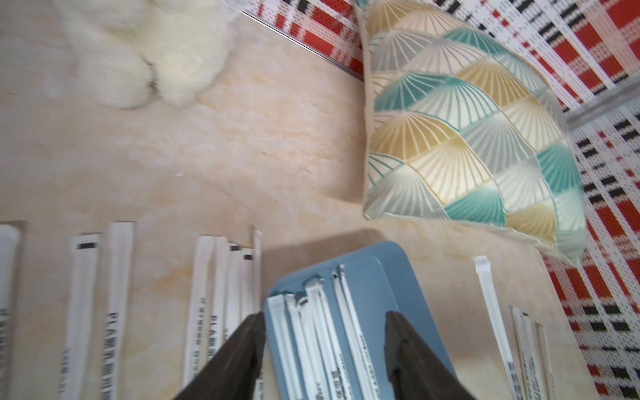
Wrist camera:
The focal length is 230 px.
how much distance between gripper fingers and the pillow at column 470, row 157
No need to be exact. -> The distance separating the pillow from the fingertips is 25 cm.
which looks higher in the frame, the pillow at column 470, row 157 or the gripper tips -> The pillow at column 470, row 157 is higher in the frame.
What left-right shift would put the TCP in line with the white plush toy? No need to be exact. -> Measured sideways from the fingers, the position of the white plush toy is 18 cm to the left.
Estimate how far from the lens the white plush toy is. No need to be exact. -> The camera sees the white plush toy at a depth of 22 cm.
